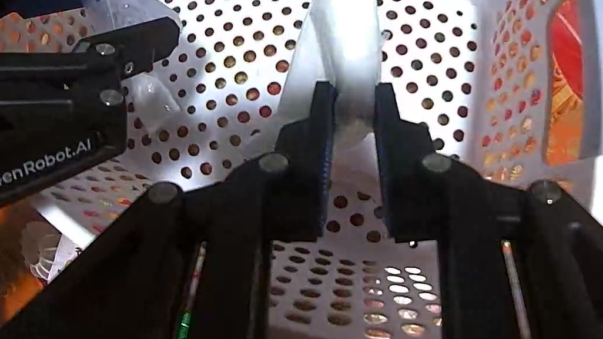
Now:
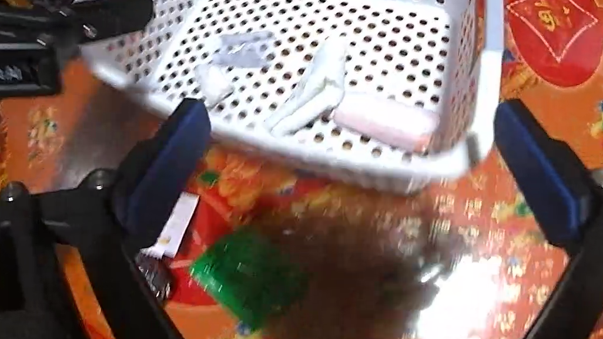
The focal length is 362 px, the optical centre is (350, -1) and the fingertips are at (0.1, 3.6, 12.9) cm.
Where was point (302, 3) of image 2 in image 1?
out of view
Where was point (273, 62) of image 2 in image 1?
[233, 71]
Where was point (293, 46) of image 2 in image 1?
[261, 46]
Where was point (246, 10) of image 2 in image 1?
out of view
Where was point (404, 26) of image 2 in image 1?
[417, 23]
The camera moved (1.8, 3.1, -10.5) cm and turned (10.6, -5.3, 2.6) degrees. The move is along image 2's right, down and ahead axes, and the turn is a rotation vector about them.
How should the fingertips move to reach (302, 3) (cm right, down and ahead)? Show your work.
In image 1: out of view, so can't triangulate
Estimated depth: about 36.3 cm
Right of the camera = (x - centre x) * depth / focal length = (302 - 350) * 36.3 / 362 = -4.8 cm
Down from the camera = (y - centre y) * depth / focal length = (3 - (-1)) * 36.3 / 362 = 0.4 cm
Offset = (right, down, depth) - fingertips = (-4.8, 0.4, 36.3) - (0.1, 3.6, 12.9) = (-4.9, -3.2, 23.4) cm
Between the fingers? no
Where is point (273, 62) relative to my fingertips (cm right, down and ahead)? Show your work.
In image 1: (233, 71)
Lens distortion: small
Without the rotation = (233, 71) rotated by (-10.6, 5.3, -2.6) degrees = (269, 146)
Disparity in y = 146 - 62 = 84 px
Pixels from centre = 146 - (-1) = 147 px
Depth = (focal length * move down - pixels from centre * move ahead) / disparity = (362 * 3.1 - 147 * (-10.5)) / 84 = (1122.2 - (-1543.5)) / 84 = 2665.7 / 84 = 31.7 cm
Right of the camera: about -6.9 cm
Down from the camera: about 5.7 cm
Offset = (right, down, depth) - fingertips = (-6.9, 5.7, 31.7) - (0.1, 3.6, 12.9) = (-7.0, 2.1, 18.8) cm
Between the fingers? no
